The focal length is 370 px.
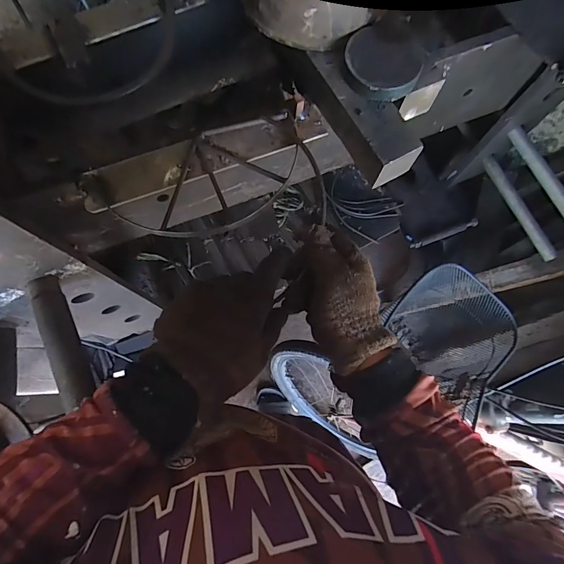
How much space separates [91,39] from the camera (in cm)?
44.8

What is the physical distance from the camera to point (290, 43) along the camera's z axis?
39.6 centimetres

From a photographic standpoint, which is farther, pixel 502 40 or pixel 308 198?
pixel 308 198

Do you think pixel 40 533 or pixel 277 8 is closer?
pixel 40 533

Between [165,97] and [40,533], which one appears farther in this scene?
[165,97]

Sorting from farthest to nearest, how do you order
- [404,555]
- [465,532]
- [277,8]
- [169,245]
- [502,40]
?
[169,245]
[502,40]
[277,8]
[465,532]
[404,555]

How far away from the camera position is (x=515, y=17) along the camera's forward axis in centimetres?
46.1

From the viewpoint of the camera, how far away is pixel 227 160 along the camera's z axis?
0.405 metres

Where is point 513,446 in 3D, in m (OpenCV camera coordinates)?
(0.478, 0.340, 0.760)

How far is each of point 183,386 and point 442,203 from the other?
36.73 inches

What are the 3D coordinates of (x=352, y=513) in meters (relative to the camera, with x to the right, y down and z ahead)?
(0.044, 0.145, 0.230)

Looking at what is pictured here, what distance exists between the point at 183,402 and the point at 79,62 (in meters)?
0.420

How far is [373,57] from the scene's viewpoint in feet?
1.232

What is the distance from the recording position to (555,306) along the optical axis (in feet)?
2.825

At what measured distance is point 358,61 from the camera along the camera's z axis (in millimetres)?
373

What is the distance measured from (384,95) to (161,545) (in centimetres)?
41.9

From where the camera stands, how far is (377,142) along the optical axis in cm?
37.3

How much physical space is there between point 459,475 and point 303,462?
133 millimetres

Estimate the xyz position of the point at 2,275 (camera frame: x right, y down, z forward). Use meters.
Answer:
(-0.286, -0.007, 0.376)

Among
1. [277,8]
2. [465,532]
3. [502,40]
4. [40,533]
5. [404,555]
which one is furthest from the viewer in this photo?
[502,40]

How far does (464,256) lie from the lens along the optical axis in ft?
3.842

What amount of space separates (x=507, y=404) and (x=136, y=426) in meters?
0.645

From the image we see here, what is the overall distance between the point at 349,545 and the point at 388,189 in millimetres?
952
